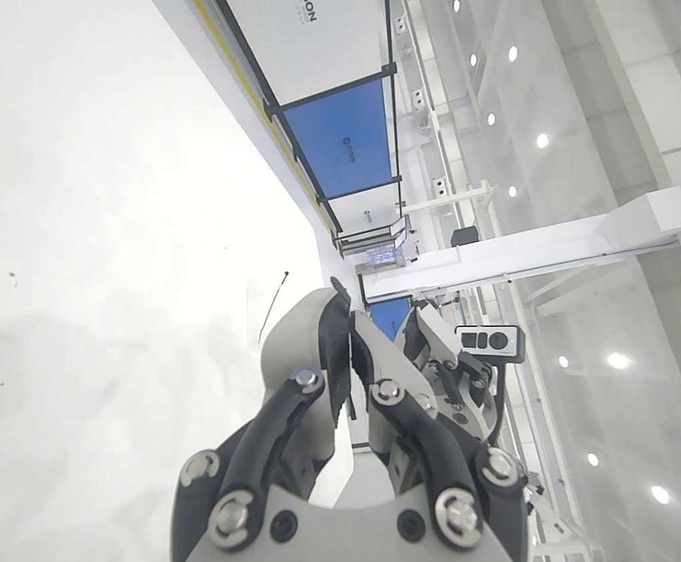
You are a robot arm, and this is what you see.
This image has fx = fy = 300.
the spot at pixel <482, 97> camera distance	455 centimeters
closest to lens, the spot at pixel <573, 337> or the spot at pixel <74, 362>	The spot at pixel <74, 362>
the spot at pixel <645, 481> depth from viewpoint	288 centimeters
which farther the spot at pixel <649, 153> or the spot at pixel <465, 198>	The spot at pixel <465, 198>
